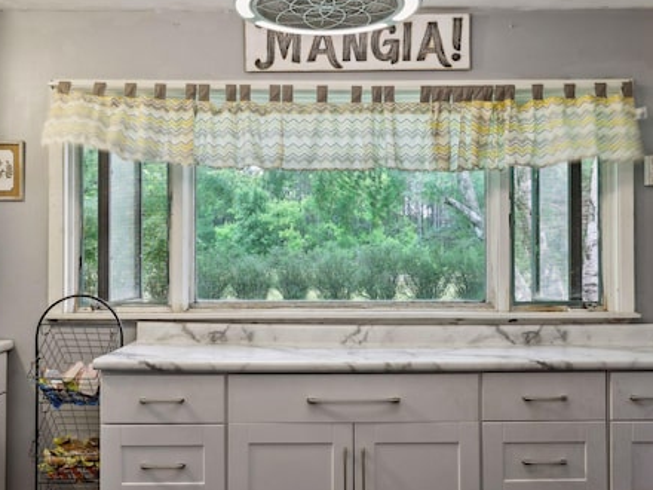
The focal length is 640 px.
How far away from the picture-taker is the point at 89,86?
269cm

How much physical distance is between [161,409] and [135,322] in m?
0.62

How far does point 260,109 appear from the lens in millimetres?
2701

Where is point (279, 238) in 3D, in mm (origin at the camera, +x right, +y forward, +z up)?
(-209, 2869, 30)

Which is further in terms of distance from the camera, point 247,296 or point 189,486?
point 247,296

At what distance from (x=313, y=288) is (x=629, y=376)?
129cm

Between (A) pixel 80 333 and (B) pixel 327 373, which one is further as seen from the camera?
(A) pixel 80 333

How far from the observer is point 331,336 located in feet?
8.91

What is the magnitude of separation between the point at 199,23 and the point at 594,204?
1.88 meters

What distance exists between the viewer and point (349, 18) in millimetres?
1815

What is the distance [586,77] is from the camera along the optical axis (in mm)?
2779

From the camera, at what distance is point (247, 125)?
268cm

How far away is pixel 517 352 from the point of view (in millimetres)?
2452

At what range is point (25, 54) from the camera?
8.99 ft

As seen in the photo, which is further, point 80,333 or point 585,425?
point 80,333

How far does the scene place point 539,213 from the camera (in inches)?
112

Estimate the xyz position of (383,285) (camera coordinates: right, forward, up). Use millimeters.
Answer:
(252, 2863, -181)

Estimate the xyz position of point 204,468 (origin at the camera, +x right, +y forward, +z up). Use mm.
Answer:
(-422, 2207, -770)

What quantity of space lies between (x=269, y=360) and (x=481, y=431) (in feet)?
2.55

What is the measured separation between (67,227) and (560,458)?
214 cm

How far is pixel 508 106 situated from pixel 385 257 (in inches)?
32.3
